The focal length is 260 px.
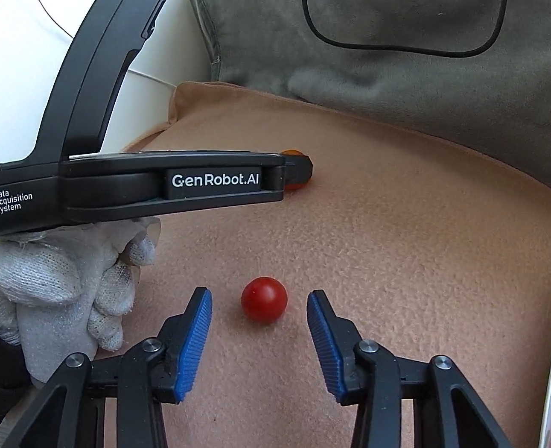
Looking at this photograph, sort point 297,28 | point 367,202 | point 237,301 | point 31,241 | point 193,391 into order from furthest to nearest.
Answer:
point 297,28 > point 367,202 > point 237,301 > point 193,391 > point 31,241

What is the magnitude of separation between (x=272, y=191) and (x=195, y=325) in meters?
0.060

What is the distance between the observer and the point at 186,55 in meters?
0.293

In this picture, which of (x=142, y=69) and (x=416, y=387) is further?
(x=142, y=69)

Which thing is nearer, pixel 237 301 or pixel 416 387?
pixel 416 387

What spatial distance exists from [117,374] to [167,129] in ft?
1.042

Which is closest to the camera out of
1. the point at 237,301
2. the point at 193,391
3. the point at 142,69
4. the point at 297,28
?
the point at 193,391

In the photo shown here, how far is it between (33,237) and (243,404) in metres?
0.118

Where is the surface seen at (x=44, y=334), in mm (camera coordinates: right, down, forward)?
(-99, 48, 72)

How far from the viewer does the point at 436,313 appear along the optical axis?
11.8 centimetres

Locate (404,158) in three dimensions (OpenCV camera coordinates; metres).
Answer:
(0.108, -0.054, 0.195)

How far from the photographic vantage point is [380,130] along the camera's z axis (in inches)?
8.64

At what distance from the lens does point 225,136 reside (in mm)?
269

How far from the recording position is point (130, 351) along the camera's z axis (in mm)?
69

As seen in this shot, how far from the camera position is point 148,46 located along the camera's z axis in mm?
247

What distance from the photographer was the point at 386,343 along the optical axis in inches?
4.54

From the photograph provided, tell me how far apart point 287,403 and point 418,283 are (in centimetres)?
9.6

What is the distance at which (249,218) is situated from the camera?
0.189 m

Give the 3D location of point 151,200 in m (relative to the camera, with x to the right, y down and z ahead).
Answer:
(-0.039, -0.008, 0.077)

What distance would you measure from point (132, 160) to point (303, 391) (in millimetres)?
122

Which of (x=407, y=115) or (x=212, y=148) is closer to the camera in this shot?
(x=407, y=115)

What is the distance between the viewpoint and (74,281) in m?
0.075

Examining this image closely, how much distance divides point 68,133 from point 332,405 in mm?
155
